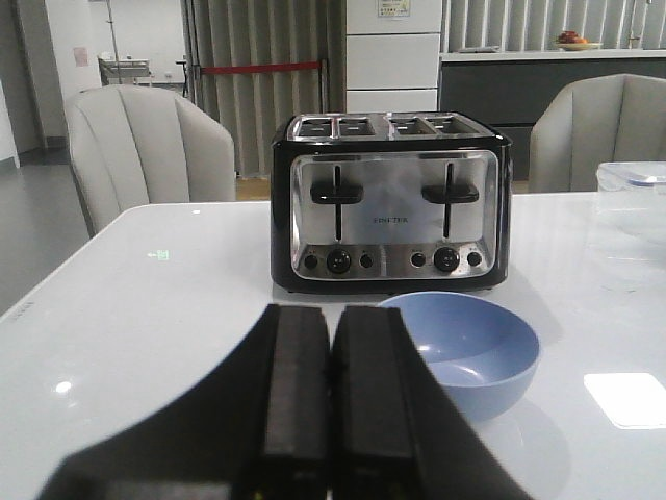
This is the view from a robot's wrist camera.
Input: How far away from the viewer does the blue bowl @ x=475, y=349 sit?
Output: 43.9 centimeters.
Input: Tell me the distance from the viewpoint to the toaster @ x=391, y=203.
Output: 53.5 centimeters.
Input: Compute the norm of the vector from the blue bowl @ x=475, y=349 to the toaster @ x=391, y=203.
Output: 17.2 centimeters.
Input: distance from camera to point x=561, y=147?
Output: 165.8 centimeters.
